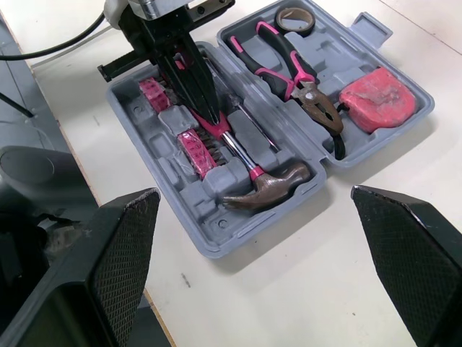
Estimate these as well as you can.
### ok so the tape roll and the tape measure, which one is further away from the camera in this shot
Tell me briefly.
That would be the tape roll.

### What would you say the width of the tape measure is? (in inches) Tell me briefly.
It measures about 2.2 inches.

